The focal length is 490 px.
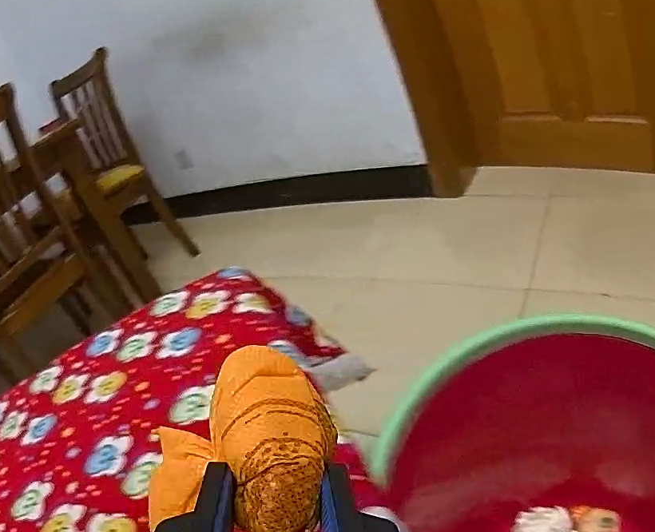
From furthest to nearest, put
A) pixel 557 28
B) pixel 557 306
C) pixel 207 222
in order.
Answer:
pixel 207 222 > pixel 557 28 > pixel 557 306

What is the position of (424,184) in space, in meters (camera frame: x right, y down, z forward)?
(0.338, -0.288, 1.694)

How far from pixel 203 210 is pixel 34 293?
3.947ft

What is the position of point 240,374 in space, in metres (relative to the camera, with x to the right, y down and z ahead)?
(-0.023, 0.029, 0.128)

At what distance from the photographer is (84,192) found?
1391 millimetres

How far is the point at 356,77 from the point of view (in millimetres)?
1570

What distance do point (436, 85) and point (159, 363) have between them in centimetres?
141.5

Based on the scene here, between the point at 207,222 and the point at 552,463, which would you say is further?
the point at 207,222

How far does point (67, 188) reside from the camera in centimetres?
142.1

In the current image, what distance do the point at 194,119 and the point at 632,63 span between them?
66.11 inches

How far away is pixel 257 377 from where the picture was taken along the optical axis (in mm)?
126

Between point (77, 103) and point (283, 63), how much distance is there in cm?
83.8

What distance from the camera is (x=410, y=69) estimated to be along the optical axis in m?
1.454

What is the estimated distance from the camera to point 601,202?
53.63 inches

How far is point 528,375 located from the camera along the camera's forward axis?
31.6 cm

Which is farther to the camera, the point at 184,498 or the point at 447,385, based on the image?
the point at 447,385

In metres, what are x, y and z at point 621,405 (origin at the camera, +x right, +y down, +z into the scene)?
(0.212, 0.088, 0.296)

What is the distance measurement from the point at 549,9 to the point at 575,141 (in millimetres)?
459

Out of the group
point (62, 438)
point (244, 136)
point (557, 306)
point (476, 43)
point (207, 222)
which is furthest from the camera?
point (207, 222)

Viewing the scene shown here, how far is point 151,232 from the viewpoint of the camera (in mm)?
2397

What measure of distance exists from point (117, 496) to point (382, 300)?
3.559 ft

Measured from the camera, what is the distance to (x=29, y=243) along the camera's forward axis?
1167 millimetres

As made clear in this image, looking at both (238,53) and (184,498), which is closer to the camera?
(184,498)
